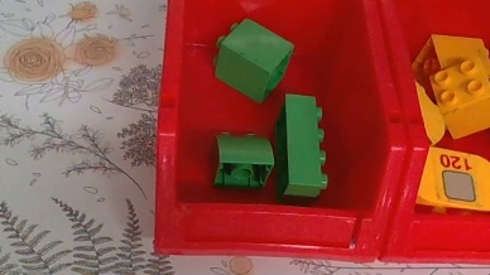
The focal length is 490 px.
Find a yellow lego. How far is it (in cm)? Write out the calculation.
Position in the image: (461, 86)
Endpoints: (454, 64), (477, 131)
Span in pixels = √((477 - 454)² + (131 - 64)²) = 71 px
Physical span ≈ 4.7 cm
Distance from the camera = focal length · physical span / span in pixels = 490 · 4.7 / 71 = 32.4 cm
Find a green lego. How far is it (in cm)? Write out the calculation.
Position in the image: (253, 57)
Endpoints: (233, 87), (268, 30)
Span in pixels = √((268 - 233)² + (87 - 30)²) = 67 px
Physical span ≈ 4.3 cm
Distance from the camera = focal length · physical span / span in pixels = 490 · 4.3 / 67 = 31.4 cm
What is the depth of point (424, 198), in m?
0.278
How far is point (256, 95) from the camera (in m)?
0.330
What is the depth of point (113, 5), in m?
0.367
